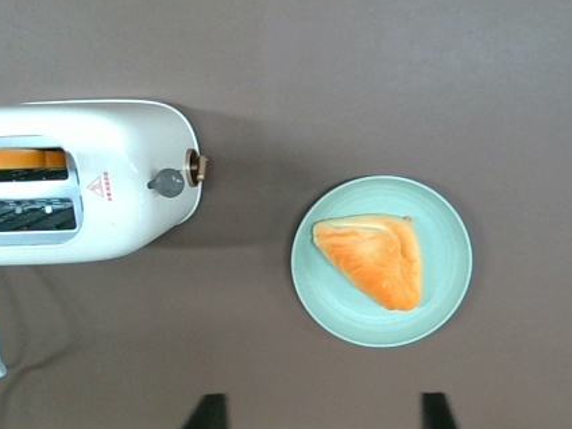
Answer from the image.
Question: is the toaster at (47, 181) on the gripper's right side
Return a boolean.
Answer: False

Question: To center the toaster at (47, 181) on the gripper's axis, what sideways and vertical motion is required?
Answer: 0.248 meters to the left, 0.053 meters up

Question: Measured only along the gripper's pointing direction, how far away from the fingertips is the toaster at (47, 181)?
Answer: 0.275 meters

